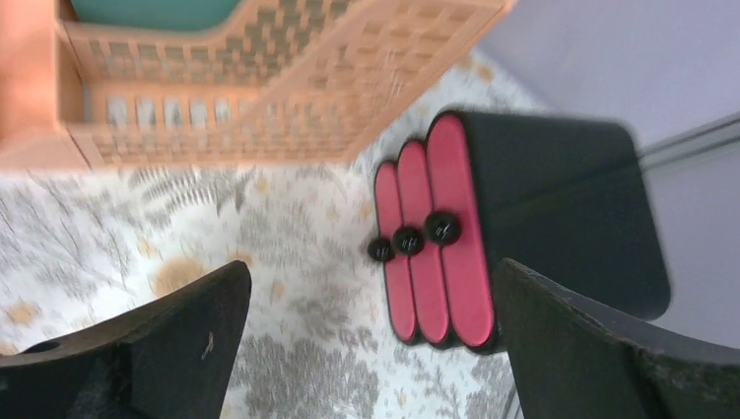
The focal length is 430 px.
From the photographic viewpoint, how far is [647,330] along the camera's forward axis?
8.2 centimetres

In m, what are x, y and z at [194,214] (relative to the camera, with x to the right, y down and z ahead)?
(-0.168, 0.005, 0.408)

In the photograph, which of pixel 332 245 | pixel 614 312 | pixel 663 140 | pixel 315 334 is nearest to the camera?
pixel 614 312

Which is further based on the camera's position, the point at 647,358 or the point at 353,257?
the point at 353,257

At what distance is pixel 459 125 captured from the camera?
33.0cm

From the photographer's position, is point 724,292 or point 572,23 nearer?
point 724,292

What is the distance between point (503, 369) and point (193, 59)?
46.4 centimetres

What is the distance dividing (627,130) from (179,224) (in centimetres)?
42.7

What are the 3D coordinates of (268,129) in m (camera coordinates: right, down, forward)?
(-0.085, -0.067, 0.360)

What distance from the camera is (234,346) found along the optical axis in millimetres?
132

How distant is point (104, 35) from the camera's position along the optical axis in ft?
1.091

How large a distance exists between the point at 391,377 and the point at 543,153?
0.270 metres

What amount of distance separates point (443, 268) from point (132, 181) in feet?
0.962

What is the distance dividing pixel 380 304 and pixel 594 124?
0.891 feet

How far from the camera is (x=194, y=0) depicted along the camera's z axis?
33.7 centimetres

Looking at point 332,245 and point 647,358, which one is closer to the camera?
point 647,358

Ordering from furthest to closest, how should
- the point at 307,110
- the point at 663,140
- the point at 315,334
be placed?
the point at 663,140
the point at 315,334
the point at 307,110

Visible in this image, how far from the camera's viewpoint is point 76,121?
0.356 metres

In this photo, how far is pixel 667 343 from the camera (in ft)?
0.239

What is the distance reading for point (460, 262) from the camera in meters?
0.329

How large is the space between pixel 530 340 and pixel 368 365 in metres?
0.350

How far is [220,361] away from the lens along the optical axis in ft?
0.392

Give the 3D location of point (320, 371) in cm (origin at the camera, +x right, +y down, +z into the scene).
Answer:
(-4.9, 16.0, 41.8)
